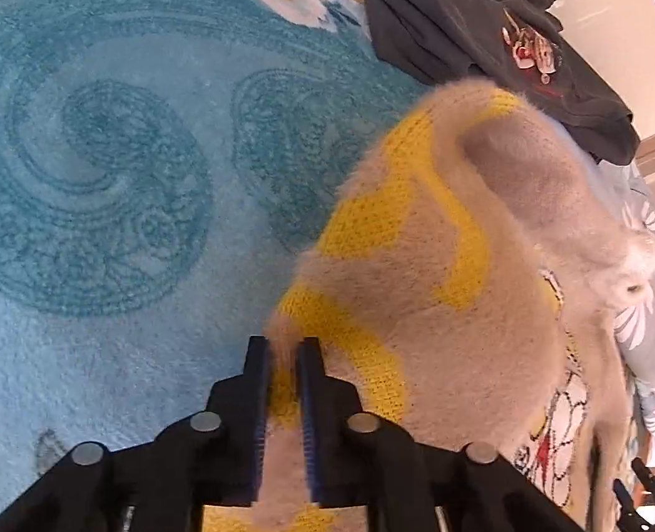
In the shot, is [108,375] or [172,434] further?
[108,375]

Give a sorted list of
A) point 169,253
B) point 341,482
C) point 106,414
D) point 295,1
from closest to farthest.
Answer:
point 341,482
point 106,414
point 169,253
point 295,1

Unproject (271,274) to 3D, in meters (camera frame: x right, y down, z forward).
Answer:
(-0.022, 0.003, 0.148)

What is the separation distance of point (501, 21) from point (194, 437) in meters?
0.346

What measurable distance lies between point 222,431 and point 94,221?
0.272 feet

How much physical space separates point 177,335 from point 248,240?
4.6 cm

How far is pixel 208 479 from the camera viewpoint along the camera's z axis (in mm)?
64

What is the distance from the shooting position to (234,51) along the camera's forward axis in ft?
0.556

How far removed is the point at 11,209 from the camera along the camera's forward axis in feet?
0.302

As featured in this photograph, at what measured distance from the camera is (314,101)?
0.192 meters

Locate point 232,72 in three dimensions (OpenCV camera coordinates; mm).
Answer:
(-44, -93, 164)

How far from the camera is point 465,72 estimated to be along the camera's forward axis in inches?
9.75

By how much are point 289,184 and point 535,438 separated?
0.230m

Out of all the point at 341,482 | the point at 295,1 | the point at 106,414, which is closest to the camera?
the point at 341,482

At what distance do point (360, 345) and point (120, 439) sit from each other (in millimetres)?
85

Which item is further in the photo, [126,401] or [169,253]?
[169,253]

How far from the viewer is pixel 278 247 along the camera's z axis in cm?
15.3

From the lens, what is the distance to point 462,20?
0.230 meters

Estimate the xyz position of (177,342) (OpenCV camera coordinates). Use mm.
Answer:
(-49, 26, 118)

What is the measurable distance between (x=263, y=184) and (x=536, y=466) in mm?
254

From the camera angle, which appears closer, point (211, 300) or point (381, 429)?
point (381, 429)

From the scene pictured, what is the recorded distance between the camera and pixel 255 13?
18.8cm

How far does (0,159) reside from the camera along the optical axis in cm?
9.1
